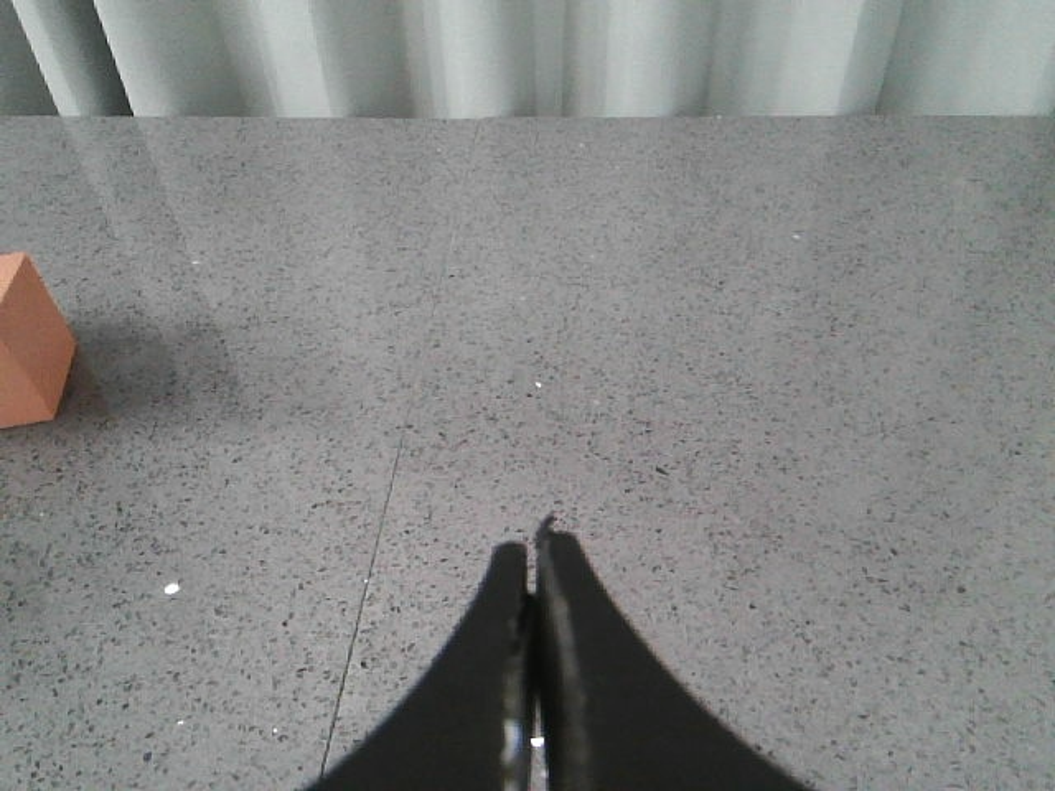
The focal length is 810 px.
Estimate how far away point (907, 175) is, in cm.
55.8
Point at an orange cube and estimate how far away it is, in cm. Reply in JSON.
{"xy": [38, 345], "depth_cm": 40.4}
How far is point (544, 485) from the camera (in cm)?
36.7
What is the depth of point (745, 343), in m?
0.435
